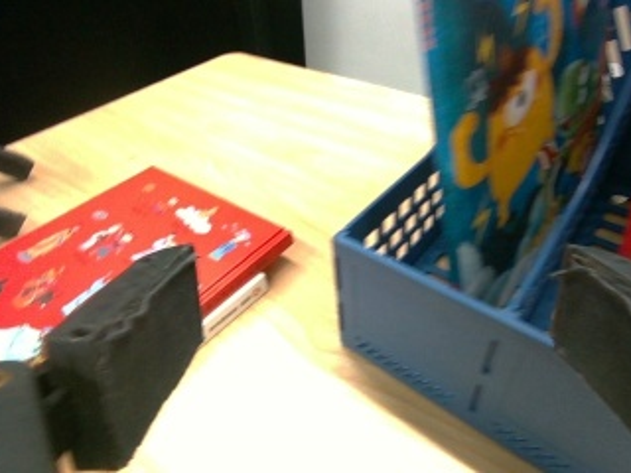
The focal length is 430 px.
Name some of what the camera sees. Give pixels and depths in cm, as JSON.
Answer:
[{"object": "colourful cartoon-covered book", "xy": [495, 127], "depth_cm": 19.8}]

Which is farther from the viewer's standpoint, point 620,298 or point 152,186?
point 152,186

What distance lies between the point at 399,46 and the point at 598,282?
1.696m

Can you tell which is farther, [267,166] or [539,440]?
[267,166]

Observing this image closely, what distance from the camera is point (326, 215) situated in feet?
1.175

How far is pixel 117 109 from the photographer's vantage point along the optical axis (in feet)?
1.813

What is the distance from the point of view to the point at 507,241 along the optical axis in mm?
241

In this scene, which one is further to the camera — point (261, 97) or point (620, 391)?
point (261, 97)

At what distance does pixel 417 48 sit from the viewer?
154.3 cm

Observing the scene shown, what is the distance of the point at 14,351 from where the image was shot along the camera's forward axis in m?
0.249

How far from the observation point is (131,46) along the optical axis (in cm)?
152.8

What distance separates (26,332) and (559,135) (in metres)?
0.344

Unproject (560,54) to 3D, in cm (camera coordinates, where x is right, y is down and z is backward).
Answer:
(13.8, -10.3, -23.2)

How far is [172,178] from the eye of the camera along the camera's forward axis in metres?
0.368

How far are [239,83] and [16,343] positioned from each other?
429 millimetres

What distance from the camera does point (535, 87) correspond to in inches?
8.62

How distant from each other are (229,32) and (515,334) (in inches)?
66.69

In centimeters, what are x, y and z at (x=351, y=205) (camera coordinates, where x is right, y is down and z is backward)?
(3.2, -2.6, -36.4)
